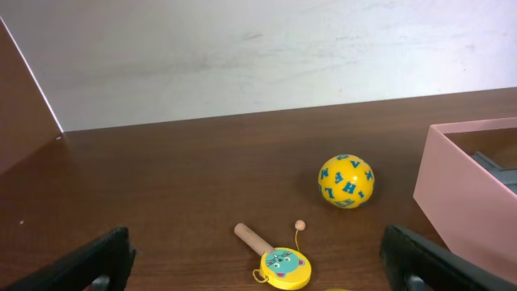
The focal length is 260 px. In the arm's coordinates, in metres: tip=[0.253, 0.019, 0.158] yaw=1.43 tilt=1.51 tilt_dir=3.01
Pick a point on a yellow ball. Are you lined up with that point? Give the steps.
Yellow ball: pixel (345, 179)
Spot straight below the gripper: below the image
Gap right in the image ≈ 0.089 m
Gap up in the image ≈ 0.188 m
Image right, in the arm's axes = (cos(yaw), sin(yaw)) = (cos(1.43), sin(1.43)) = (0.140, 0.990)
Image up, in the arm's axes = (-sin(yaw), cos(yaw)) = (-0.990, 0.140)
Move = gap right × image right + gap up × image up = 0.089 × (0.140, 0.990) + 0.188 × (-0.990, 0.140) = (-0.174, 0.114) m
Target = tip + move = (0.253, 0.019) + (-0.174, 0.114) = (0.079, 0.133) m
Distance to move = √((-0.174)² + 0.114²) = 0.208 m
Lined up (within 0.02 m)? 0.208 ≥ 0.02, so no
